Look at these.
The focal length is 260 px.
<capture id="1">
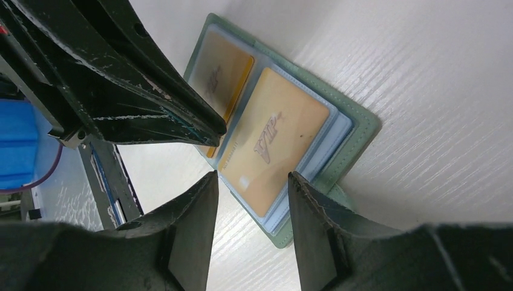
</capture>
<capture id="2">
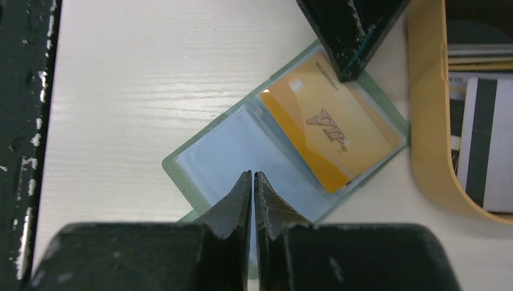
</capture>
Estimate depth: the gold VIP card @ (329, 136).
It's roughly 18.0 centimeters from the lens.
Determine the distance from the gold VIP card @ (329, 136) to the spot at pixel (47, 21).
I'd say 23.3 centimeters.
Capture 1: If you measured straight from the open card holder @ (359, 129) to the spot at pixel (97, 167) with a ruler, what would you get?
About 39.2 centimeters, straight-line.
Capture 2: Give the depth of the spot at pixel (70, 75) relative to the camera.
I'd say 19.7 centimeters.
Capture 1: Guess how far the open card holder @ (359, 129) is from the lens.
The depth is 13.6 centimeters.
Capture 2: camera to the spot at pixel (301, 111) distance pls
I'd say 18.3 centimeters.
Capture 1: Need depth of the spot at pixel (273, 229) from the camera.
It's about 17.1 centimeters away.
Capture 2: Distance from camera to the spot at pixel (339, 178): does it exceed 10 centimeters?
yes
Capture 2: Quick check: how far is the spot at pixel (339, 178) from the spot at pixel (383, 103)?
Straight line: 6.8 centimeters.
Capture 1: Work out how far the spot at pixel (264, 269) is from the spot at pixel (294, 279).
Roughly 2.7 centimeters in a straight line.
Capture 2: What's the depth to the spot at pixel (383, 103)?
The depth is 19.5 centimeters.
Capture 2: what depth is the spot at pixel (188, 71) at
19.8 centimeters from the camera.
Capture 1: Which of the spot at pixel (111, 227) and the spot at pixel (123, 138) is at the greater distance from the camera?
The farther one is the spot at pixel (111, 227).
